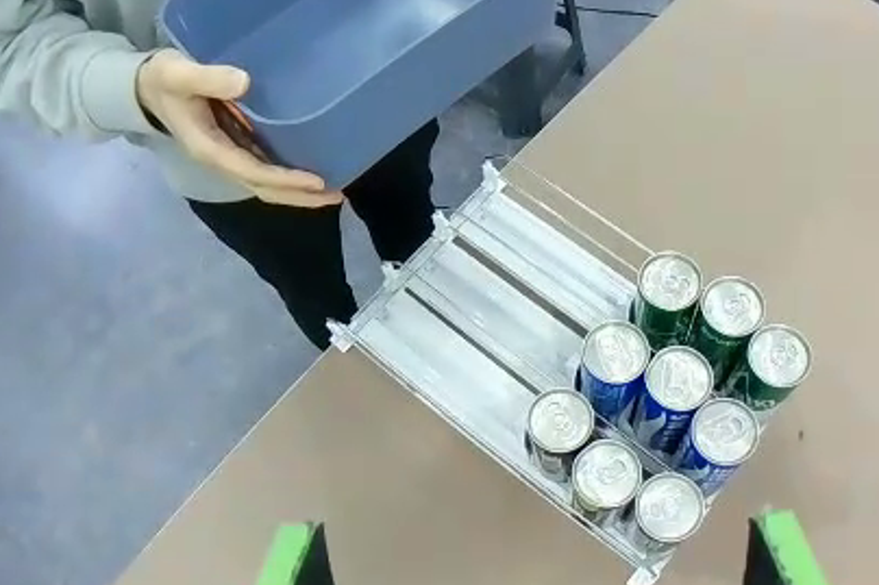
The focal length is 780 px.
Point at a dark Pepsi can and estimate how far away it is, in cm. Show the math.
Position in the image: (616, 349)
Endpoints: (581, 363), (640, 378)
Apparent size = sqrt((640 - 581)^2 + (378 - 363)^2) = 61 px
True size: about 4.6 cm
Depth = focal length * true size / apparent size = 780 * 4.6 / 61 = 58.8 cm
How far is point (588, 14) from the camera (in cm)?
207.9
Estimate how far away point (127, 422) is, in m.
1.632
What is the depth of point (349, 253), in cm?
177.2
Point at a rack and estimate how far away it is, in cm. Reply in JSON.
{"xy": [481, 325], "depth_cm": 74.7}
